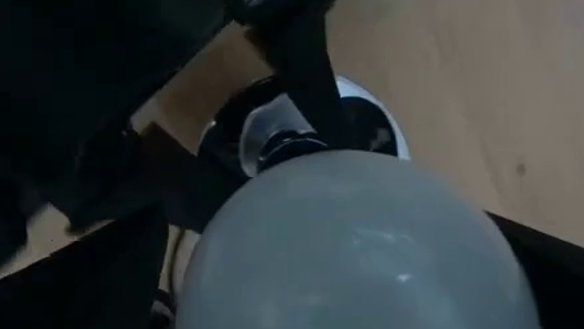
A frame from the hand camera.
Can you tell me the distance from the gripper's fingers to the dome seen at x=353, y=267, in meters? 0.043 m, roughly.
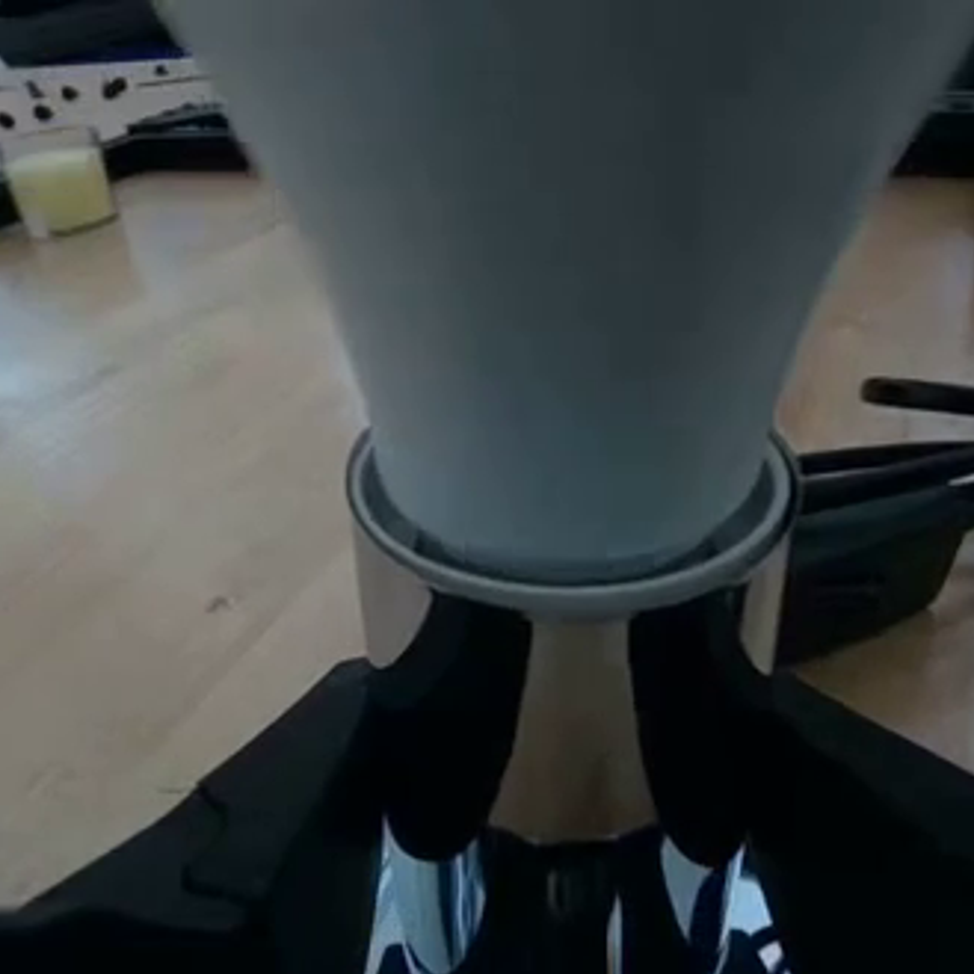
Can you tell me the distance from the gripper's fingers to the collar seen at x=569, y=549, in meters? 0.039 m, roughly.
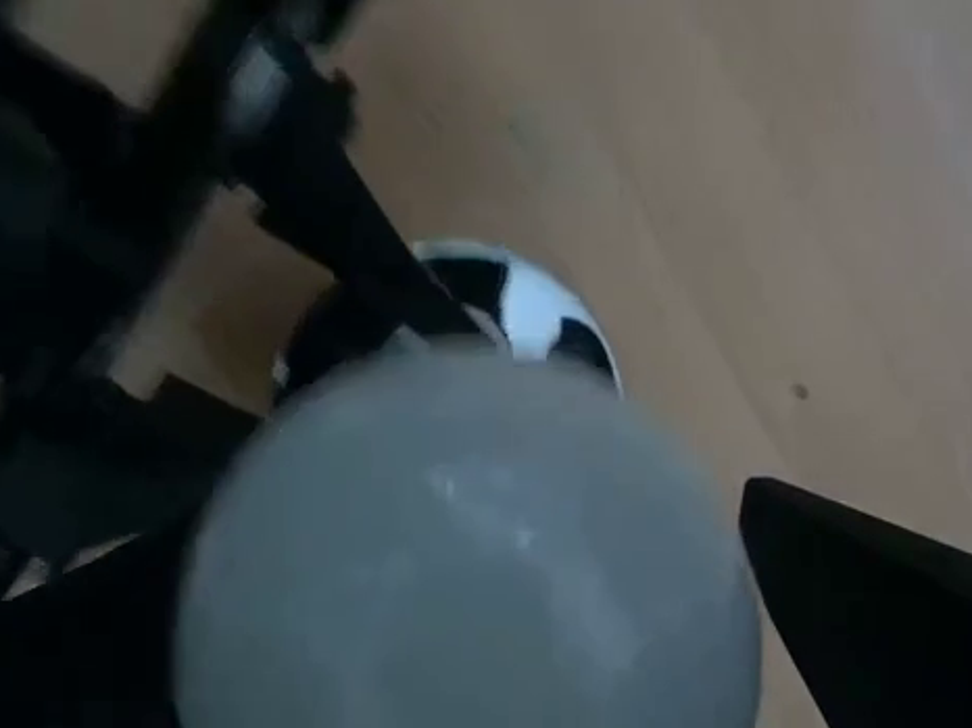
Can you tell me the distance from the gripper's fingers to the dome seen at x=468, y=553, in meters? 0.045 m, roughly.
